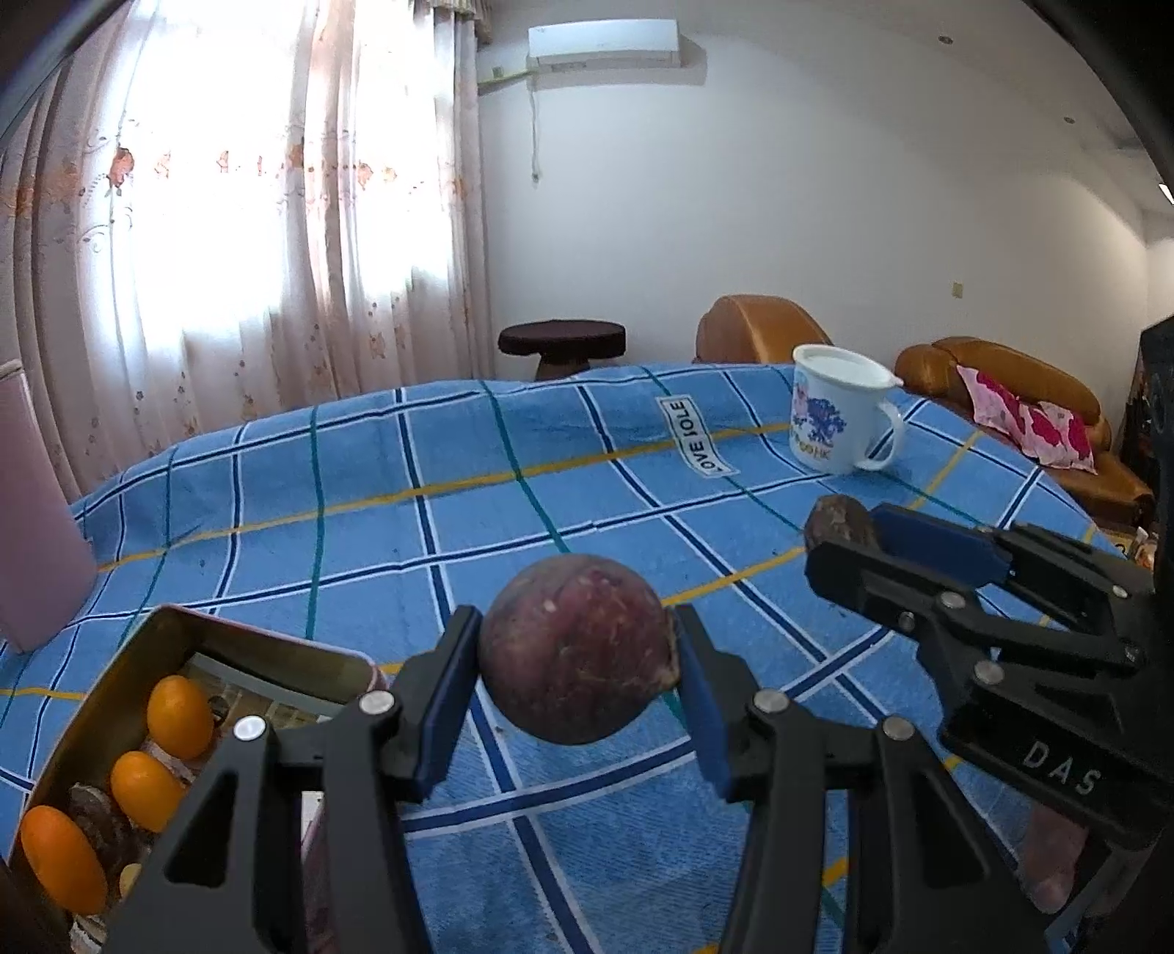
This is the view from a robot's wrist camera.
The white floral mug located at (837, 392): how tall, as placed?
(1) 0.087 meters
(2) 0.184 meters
1
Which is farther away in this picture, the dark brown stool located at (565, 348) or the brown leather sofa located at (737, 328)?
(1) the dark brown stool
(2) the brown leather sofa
1
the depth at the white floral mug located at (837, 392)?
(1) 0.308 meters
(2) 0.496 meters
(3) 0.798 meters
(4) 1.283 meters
1
